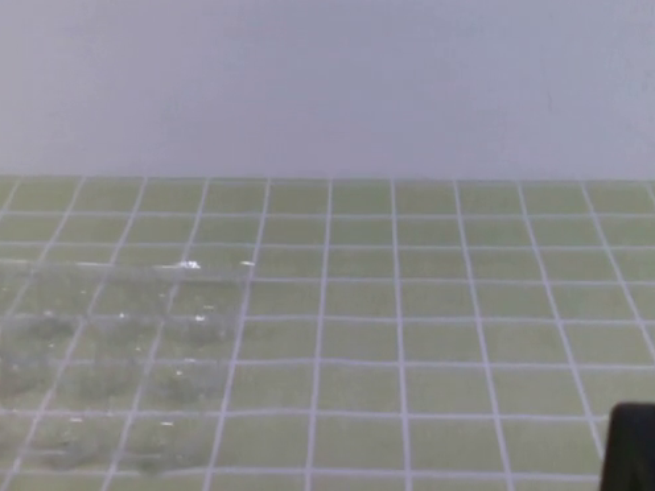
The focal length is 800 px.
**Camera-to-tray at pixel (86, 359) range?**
It's roughly 45.3 centimetres from the lens.

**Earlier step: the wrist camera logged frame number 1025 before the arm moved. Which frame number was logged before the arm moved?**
Frame 1025.

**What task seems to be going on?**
It's not certain, but the gripper may be about to handle something on the table.

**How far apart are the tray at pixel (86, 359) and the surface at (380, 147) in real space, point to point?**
Close to 27.0 centimetres.

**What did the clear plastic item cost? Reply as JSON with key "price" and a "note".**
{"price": null, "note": "can't tell from the photo"}

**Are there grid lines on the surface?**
Yes, pale ones.

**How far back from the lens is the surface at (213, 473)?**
Estimated at 38.9 centimetres.

